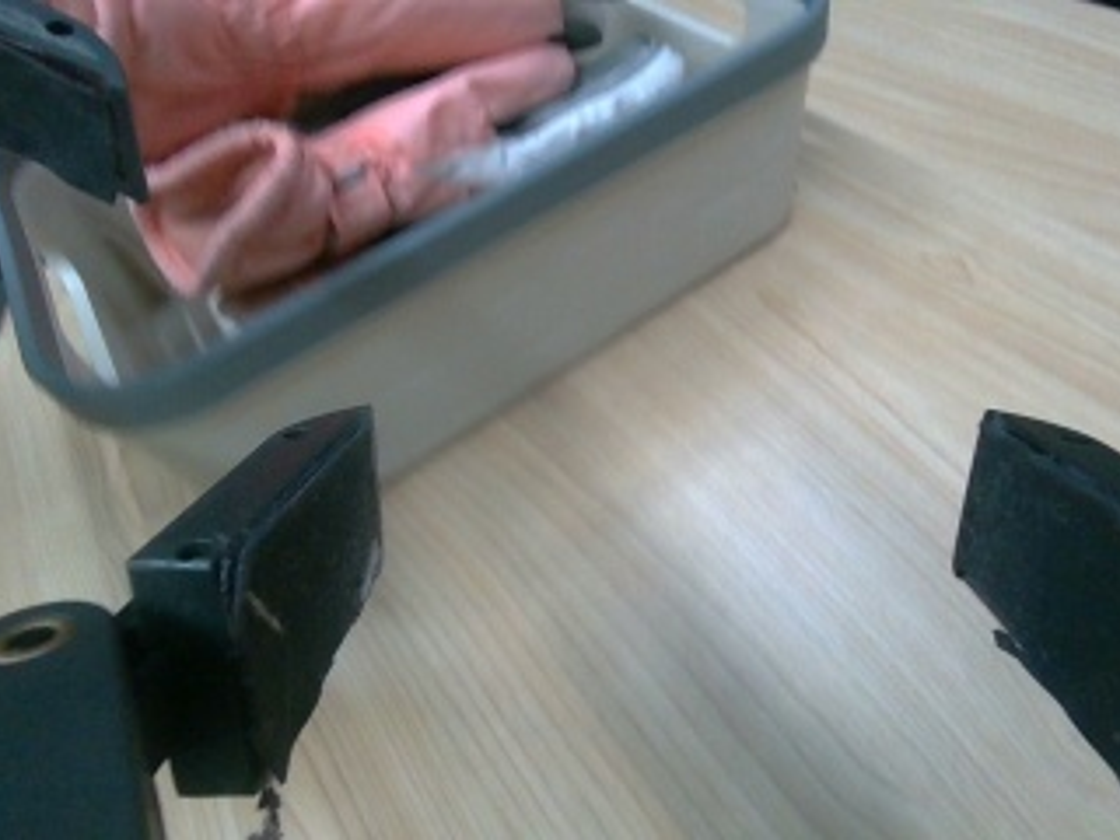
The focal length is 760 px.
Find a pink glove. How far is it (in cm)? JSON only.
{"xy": [271, 201], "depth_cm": 21.8}
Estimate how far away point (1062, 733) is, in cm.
18.3
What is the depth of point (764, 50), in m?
0.227
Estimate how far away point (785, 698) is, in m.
0.199
